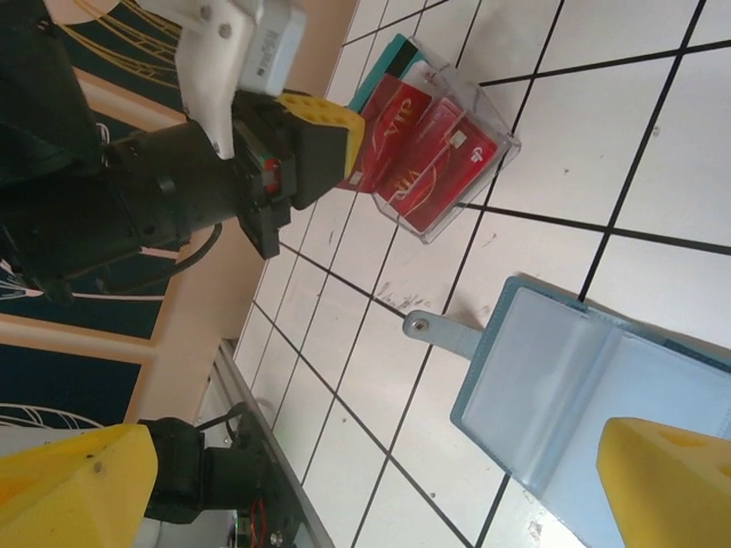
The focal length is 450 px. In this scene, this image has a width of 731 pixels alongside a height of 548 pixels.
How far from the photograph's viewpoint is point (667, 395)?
193 millimetres

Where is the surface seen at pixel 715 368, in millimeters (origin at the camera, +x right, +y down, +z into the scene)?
(143, 37, 183)

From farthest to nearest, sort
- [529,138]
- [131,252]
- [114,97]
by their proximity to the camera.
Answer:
[114,97]
[529,138]
[131,252]

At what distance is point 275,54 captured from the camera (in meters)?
0.204

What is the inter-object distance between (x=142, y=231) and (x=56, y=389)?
0.606 m

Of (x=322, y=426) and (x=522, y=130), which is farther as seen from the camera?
(x=322, y=426)

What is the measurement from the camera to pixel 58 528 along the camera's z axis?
0.067m

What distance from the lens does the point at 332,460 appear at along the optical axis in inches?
15.98

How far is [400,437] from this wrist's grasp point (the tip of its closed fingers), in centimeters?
26.3

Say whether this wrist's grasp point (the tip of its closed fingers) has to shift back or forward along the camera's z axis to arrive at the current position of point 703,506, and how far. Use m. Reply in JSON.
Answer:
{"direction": "back", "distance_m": 0.028}

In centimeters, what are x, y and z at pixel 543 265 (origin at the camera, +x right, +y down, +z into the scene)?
(10.8, -0.8, 27.4)

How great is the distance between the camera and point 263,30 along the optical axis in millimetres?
193

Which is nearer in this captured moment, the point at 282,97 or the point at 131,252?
the point at 131,252

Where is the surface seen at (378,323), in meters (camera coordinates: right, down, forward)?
(0.012, 0.040, 0.401)

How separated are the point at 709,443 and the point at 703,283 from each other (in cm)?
15.8

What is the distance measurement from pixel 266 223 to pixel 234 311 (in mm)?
557

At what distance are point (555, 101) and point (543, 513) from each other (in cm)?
25.1

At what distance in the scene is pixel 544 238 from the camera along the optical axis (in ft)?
0.912

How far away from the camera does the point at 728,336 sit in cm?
18.8

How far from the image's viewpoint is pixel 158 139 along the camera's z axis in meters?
0.227

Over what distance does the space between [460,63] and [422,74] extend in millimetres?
85

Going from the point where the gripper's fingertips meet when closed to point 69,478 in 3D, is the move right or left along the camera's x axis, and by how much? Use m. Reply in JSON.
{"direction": "left", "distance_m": 0.048}

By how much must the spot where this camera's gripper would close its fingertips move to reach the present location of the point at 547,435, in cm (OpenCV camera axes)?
(9.3, 4.7, 14.0)

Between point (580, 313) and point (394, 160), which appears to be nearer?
point (580, 313)

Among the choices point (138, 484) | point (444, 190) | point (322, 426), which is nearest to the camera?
point (138, 484)

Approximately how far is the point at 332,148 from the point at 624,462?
0.728 feet

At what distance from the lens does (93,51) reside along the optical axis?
589mm
